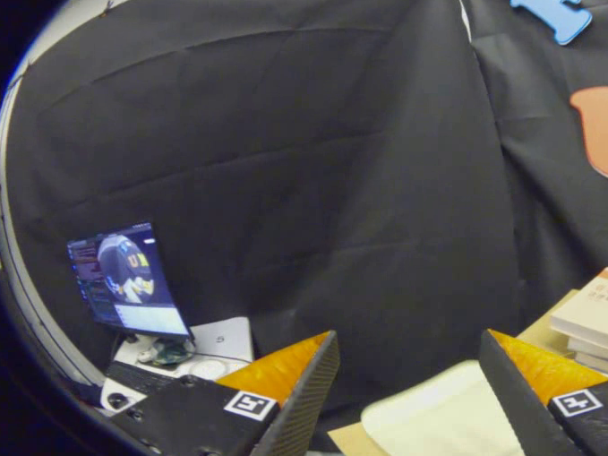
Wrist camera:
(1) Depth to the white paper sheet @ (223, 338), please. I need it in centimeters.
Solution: 87.6 cm.
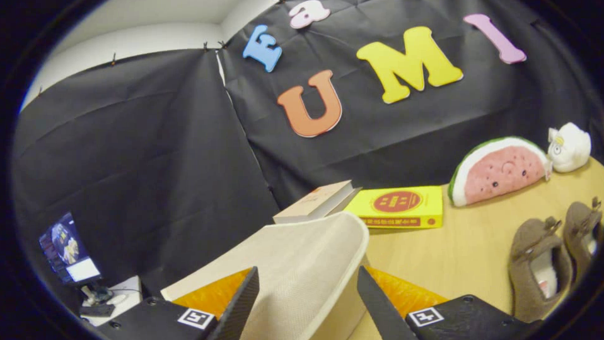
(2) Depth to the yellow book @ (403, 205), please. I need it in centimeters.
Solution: 46.2 cm.
